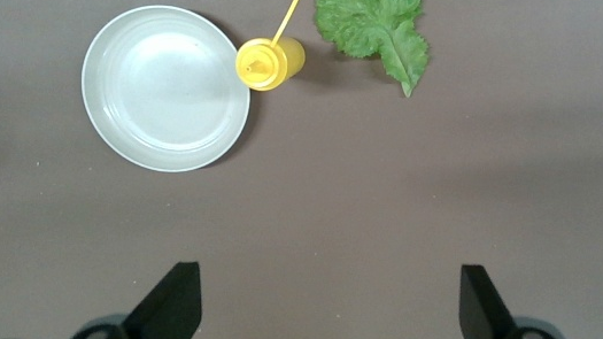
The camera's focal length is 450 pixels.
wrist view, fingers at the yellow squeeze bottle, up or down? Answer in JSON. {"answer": "up"}
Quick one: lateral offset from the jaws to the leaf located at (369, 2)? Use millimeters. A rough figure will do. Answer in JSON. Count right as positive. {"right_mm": 21}
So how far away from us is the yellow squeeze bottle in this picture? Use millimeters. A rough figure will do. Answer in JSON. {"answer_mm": 394}
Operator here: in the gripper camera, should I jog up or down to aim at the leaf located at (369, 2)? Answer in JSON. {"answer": "up"}
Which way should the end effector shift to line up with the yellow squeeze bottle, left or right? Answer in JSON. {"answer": "left"}
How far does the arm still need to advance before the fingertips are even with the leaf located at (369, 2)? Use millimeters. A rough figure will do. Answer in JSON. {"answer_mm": 369}
